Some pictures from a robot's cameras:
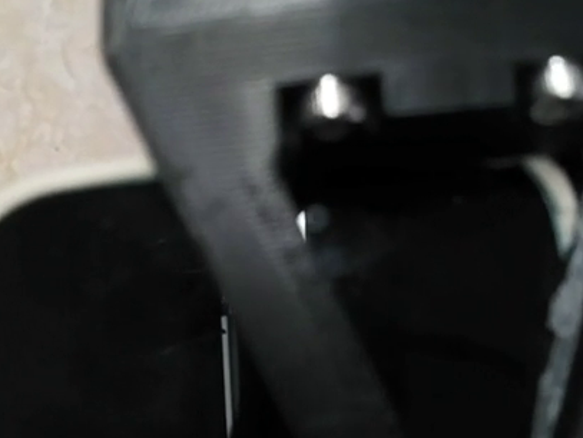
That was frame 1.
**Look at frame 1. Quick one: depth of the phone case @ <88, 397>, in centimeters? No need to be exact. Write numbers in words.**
eight centimetres

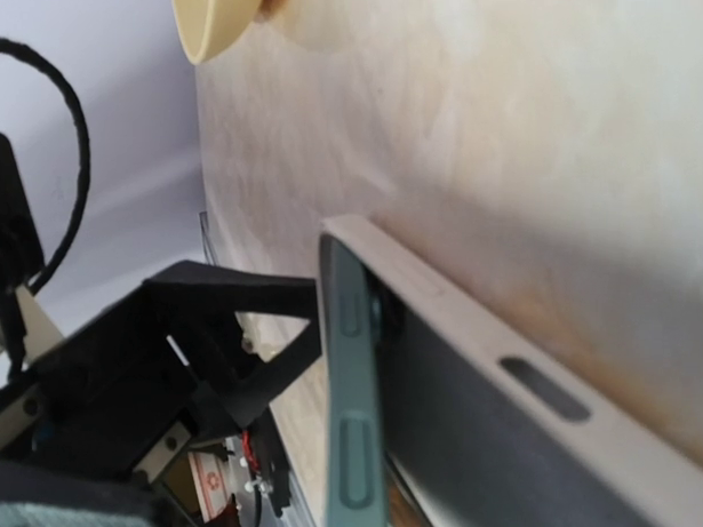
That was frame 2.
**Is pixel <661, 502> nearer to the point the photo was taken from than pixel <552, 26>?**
yes

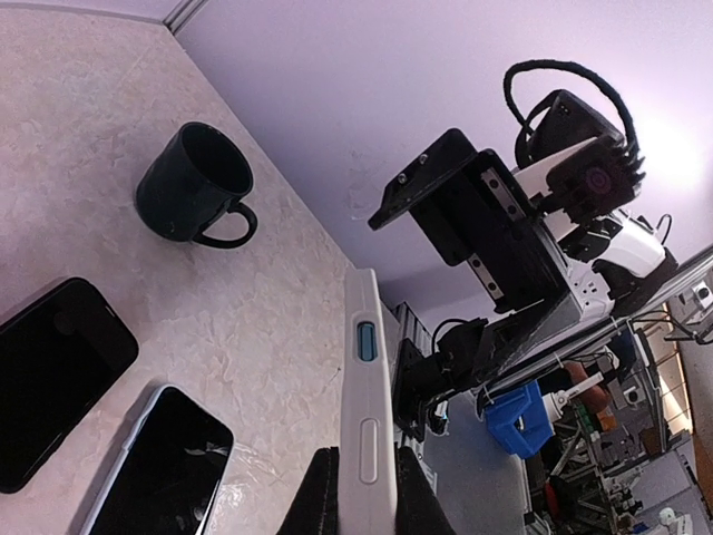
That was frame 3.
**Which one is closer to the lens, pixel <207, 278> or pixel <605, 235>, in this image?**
pixel <605, 235>

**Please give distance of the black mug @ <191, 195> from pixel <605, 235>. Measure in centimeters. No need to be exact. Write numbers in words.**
thirty-five centimetres

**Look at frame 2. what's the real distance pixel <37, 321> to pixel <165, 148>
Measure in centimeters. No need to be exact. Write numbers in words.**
forty centimetres

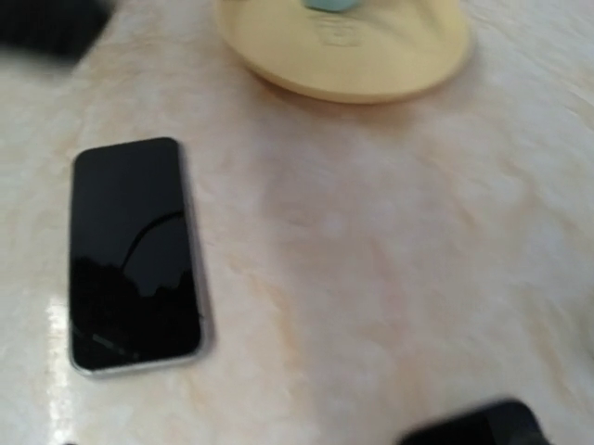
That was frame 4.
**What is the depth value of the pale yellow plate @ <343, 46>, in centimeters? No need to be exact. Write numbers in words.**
thirty-six centimetres

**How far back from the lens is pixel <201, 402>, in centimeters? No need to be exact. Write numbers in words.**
twenty-two centimetres

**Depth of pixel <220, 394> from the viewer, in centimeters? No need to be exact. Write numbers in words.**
twenty-two centimetres

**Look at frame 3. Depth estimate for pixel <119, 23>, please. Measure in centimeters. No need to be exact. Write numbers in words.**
forty-four centimetres

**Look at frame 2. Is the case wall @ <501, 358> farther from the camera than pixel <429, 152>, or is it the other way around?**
pixel <429, 152>

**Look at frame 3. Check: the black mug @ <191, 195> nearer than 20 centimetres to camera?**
no

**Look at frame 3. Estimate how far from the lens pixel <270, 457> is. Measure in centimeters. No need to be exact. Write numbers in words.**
thirty-one centimetres

